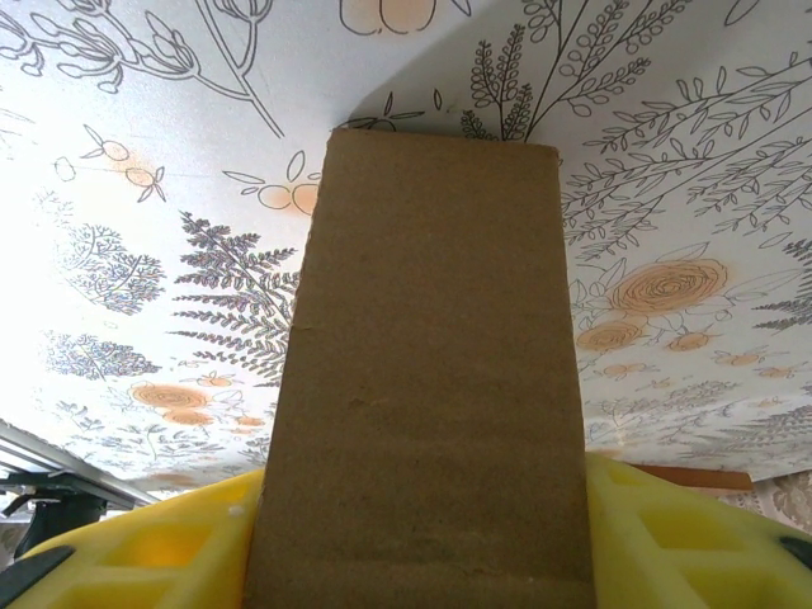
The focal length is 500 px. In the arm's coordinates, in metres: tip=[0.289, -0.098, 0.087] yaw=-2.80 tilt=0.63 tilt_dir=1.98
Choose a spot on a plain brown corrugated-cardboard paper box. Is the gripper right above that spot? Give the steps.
Plain brown corrugated-cardboard paper box: at (424, 475)
Going straight down, the gripper lands at: (400, 186)
Error right in the picture ≈ 0.001 m
Error up in the picture ≈ 0.018 m (measured parallel to the ground, though from here the point appears below the landing spot)
Picture right, in the arm's axes = (cos(yaw), sin(yaw)) = (cos(-2.80), sin(-2.80)) = (-0.942, -0.335)
Picture up, in the arm's axes = (-sin(yaw), cos(yaw)) = (0.335, -0.942)
Move = error right × picture right + error up × picture up = 0.001 × (-0.942, -0.335) + 0.018 × (0.335, -0.942) = (0.005, -0.017) m
Goal = tip + move = (0.289, -0.098) + (0.005, -0.017) = (0.294, -0.115) m
Distance to move = √(0.005² + (-0.017)²) = 0.018 m
Lined up (within 0.02 m)? 0.018 < 0.02, so yes
